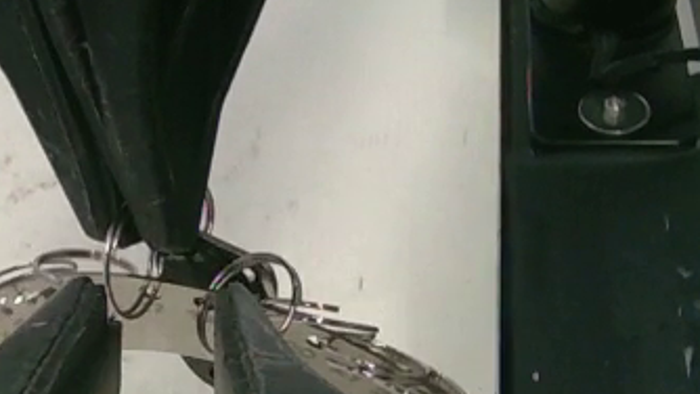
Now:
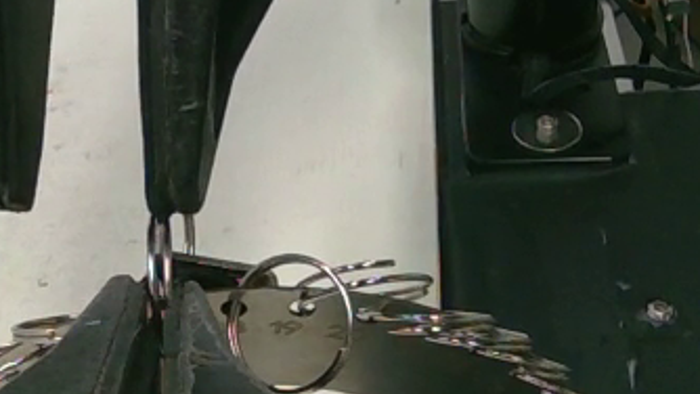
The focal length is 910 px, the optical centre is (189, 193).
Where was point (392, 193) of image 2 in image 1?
[456, 171]
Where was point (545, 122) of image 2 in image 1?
[613, 103]
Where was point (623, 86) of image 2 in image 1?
[694, 68]
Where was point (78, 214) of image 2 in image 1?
hidden
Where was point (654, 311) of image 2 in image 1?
out of view
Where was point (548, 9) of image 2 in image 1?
out of view
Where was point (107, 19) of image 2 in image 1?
out of view
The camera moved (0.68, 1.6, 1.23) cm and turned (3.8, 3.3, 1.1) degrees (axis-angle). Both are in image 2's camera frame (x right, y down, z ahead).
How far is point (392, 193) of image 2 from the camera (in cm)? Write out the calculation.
In image 1: (456, 171)
Lens distortion: small
Without the rotation = (456, 171) rotated by (-3.8, -3.3, -1.1) degrees = (400, 227)
Parallax in y = 227 - 193 = 34 px
Pixels from centre = 227 - 193 = 34 px
Depth = (focal length · move down - pixels from centre · move ahead) / parallax = (910 · 1.6 - 34 · 1.23) / 34 = (1456 - 41.82) / 34 = 1414.18 / 34 = 41.6 cm
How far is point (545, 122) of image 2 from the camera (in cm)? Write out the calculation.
In image 1: (613, 103)
Lens distortion: small
Without the rotation = (613, 103) rotated by (-3.8, -3.3, -1.1) degrees = (548, 158)
Parallax in y = 158 - 122 = 36 px
Pixels from centre = 158 - 193 = -35 px
Depth = (focal length · move down - pixels from centre · move ahead) / parallax = (910 · 1.6 - (-35) · 1.23) / 36 = (1456 - (-43.05)) / 36 = 1499.05 / 36 = 41.6 cm
